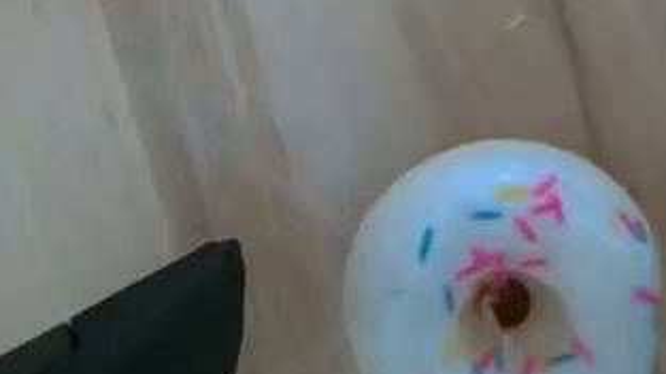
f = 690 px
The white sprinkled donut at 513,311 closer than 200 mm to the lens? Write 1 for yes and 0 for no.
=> 1
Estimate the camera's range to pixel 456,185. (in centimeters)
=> Around 10.5 cm.
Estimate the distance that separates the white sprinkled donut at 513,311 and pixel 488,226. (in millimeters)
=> Around 14 mm.
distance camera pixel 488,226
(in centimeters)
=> Around 10.3 cm.
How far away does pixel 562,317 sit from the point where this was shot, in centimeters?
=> Around 10.2 cm.
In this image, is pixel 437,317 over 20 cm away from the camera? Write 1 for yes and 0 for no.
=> 0
